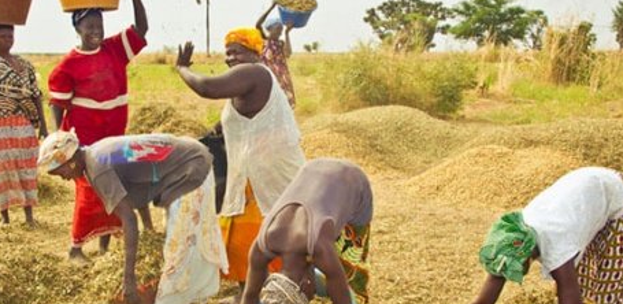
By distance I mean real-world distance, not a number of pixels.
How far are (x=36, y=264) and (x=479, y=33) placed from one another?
3331 cm

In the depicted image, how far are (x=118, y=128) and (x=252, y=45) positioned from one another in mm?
1315

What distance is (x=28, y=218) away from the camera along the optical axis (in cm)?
590

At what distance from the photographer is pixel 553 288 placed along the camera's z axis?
142 inches

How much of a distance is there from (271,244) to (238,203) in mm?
1063

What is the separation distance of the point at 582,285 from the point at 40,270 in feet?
8.66

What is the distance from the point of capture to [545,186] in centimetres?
685

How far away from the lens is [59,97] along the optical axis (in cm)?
465

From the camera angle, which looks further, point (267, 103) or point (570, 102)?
point (570, 102)

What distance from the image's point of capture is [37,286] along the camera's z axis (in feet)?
13.5

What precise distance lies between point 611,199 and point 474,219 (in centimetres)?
332

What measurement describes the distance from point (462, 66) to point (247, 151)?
28.9 feet

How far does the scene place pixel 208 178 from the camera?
3.94 m

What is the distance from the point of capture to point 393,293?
4.54 meters

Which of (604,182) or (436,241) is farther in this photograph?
(436,241)

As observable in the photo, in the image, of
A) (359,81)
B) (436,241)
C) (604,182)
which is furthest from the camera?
(359,81)

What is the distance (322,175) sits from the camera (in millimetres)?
3146

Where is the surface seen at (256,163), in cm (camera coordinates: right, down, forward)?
(-26, 6, 392)

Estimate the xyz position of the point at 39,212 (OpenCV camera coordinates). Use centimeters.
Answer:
(-218, 49, 655)

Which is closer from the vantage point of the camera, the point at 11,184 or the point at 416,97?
the point at 11,184

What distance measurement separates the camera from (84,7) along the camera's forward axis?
182 inches

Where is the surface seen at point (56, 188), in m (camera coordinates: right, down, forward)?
(-2.25, 0.32, 7.26)

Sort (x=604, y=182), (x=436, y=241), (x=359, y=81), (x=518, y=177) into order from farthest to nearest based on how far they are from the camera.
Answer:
(x=359, y=81)
(x=518, y=177)
(x=436, y=241)
(x=604, y=182)
